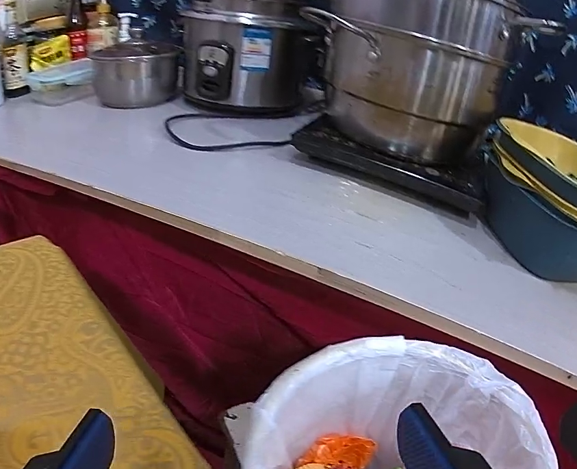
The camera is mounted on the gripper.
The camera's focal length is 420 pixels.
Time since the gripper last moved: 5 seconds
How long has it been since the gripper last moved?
It has been 5 seconds since the gripper last moved.
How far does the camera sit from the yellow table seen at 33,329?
0.326 m
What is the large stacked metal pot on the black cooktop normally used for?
It is normally used for steaming or cooking food.
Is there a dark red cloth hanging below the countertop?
Yes, a dark red cloth hangs below the countertop.
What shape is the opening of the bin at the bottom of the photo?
The opening of the bin is round.
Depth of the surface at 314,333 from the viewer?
0.581 m
